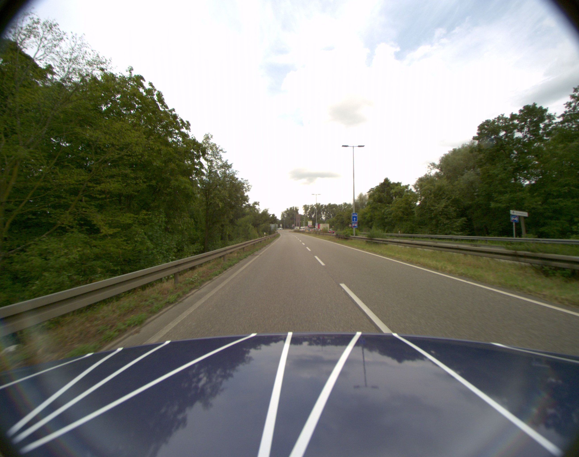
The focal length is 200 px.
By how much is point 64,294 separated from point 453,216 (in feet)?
126

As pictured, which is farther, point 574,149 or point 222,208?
point 574,149

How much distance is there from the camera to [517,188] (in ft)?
73.9

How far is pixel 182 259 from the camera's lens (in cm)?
1286

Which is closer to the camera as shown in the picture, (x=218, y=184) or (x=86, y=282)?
(x=86, y=282)

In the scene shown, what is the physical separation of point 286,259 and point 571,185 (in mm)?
33796

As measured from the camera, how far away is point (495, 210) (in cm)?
2859

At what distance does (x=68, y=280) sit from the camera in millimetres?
5815

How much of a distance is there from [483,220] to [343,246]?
27496 millimetres

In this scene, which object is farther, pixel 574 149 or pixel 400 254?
pixel 574 149

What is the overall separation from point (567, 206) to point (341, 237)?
76.8 ft

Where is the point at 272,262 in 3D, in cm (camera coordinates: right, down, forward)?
(-90, 162, 1024)

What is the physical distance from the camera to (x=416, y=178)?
137ft

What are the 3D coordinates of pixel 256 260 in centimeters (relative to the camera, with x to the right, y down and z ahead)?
(-189, 166, 1118)

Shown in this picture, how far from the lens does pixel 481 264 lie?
6.72 meters

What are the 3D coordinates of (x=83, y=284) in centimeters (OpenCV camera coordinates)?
(-648, 169, 637)

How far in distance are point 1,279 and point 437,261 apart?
15.5 metres

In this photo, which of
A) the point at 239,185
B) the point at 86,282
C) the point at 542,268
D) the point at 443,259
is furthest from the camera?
the point at 239,185

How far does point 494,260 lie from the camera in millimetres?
6155

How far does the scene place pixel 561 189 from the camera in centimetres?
2235

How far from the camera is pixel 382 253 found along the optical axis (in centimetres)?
1146

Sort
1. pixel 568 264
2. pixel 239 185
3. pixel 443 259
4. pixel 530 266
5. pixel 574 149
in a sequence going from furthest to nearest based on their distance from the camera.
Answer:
pixel 574 149 → pixel 239 185 → pixel 443 259 → pixel 530 266 → pixel 568 264

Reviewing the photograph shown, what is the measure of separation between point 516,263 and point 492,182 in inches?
1299
